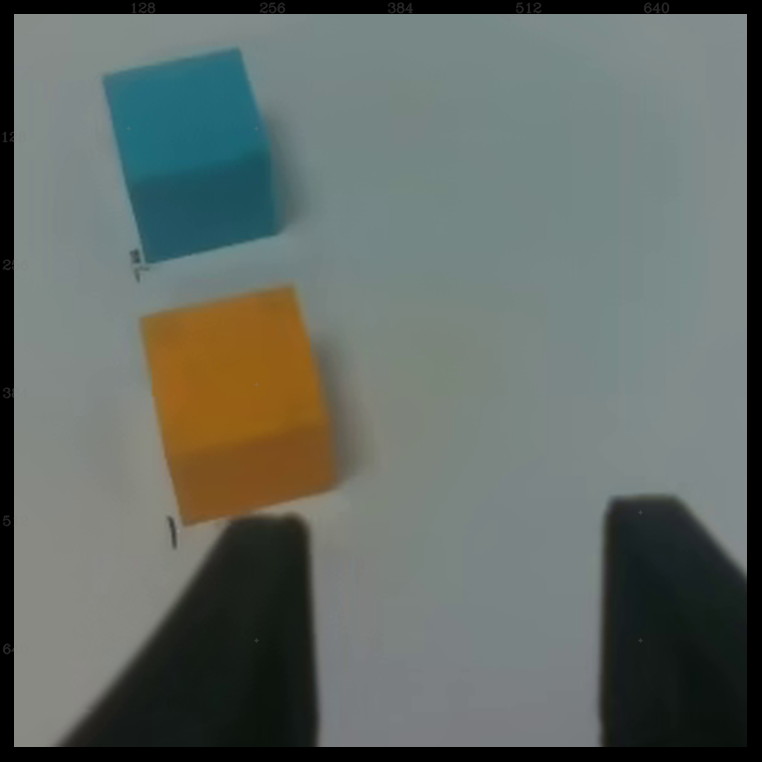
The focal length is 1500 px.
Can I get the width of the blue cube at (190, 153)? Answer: 1.6 inches
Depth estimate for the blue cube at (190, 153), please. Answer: 16.4 inches
